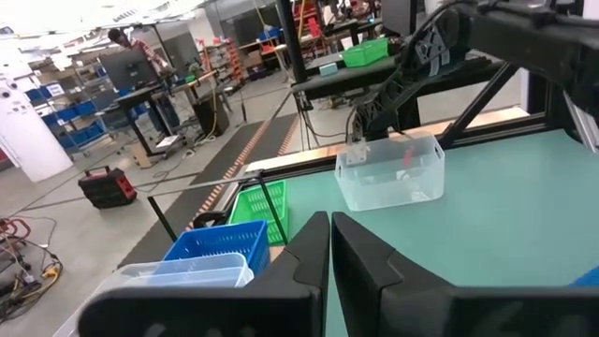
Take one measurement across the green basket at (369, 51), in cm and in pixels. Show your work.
Physical size ≈ 16.2 cm
Edge pixels: (344, 62), (387, 45)
Size in the image = sqrt((387 - 344)^2 + (62 - 45)^2) = 46 px
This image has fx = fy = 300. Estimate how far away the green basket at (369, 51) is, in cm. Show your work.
Distance = focal length * physical size / size in the image = 300 * 16.2 / 46 = 105.7 cm
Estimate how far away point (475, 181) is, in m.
0.563
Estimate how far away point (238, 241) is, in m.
0.477
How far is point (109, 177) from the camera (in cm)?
316.6
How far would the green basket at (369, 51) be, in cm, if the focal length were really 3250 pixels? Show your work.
Distance = focal length * physical size / size in the image = 3250 * 16.2 / 46 = 1144.6 cm
